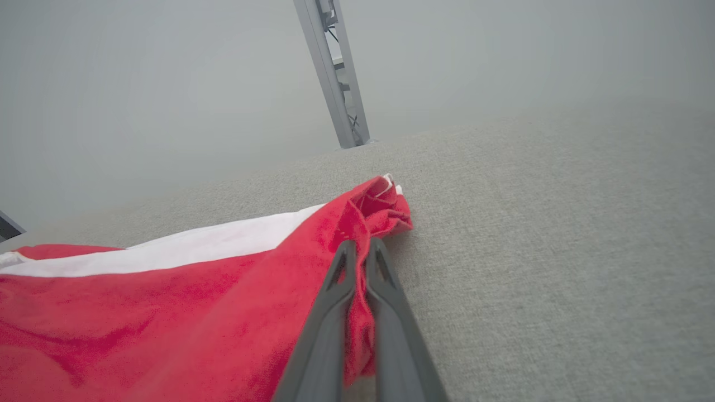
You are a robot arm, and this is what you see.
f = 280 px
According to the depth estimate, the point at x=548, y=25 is 48.0cm from the camera.
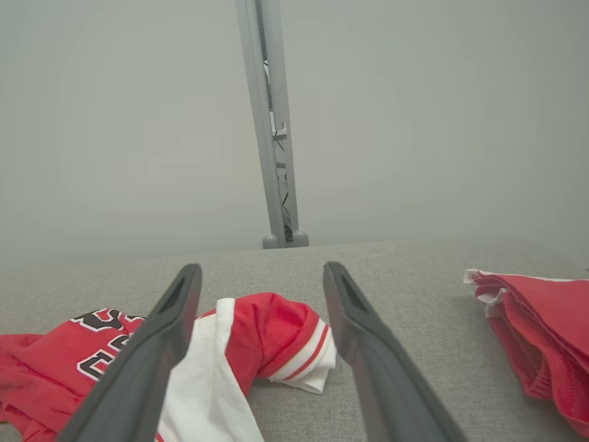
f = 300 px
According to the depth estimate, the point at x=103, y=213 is 73.0cm from the camera.
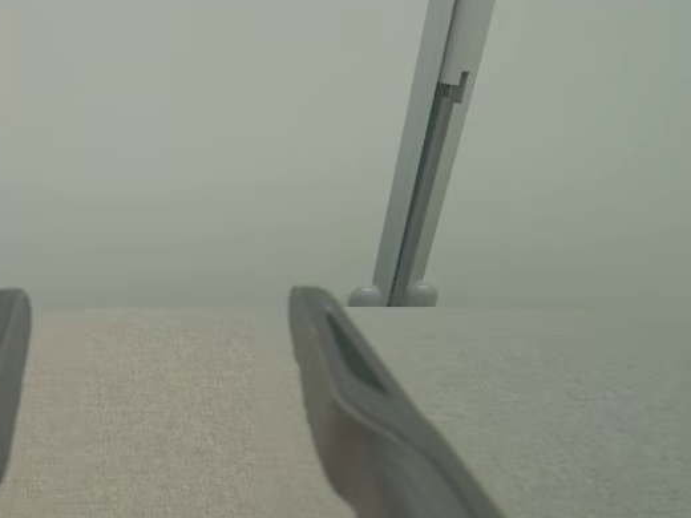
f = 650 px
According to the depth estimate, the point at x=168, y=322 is 46.4cm from the camera.
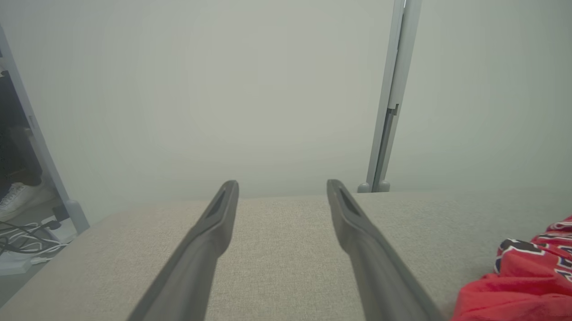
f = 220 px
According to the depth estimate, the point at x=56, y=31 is 51.4cm from the camera.
